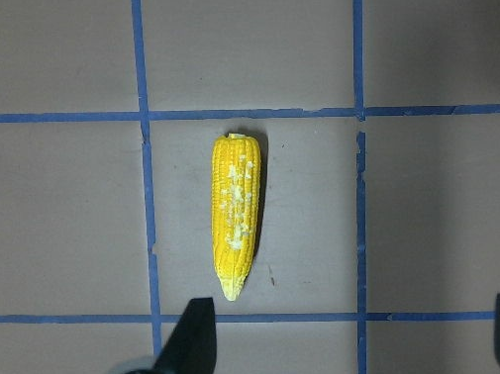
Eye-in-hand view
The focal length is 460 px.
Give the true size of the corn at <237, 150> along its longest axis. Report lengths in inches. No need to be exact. 7 inches.
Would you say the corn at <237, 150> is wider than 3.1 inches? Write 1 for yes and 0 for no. 0
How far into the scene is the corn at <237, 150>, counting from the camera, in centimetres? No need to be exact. 47 centimetres.
